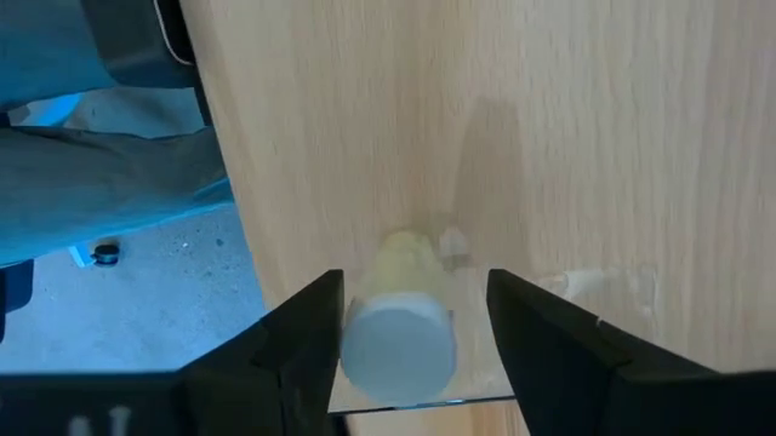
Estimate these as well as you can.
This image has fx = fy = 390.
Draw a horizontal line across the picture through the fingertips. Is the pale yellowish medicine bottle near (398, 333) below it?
Yes.
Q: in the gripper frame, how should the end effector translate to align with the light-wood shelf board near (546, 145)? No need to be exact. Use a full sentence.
Relative to where the gripper currently aims, the light-wood shelf board near (546, 145) lies 42 millimeters right and 32 millimeters up.
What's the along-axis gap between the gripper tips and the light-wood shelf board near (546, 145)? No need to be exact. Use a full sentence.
Ignoring sideways offset, the light-wood shelf board near (546, 145) is ahead of the fingertips along the gripper's pointing direction by 35 millimeters.
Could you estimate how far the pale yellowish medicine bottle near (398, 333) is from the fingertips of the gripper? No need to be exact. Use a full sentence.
The pale yellowish medicine bottle near (398, 333) sits 29 millimeters from the gripper's fingertips.
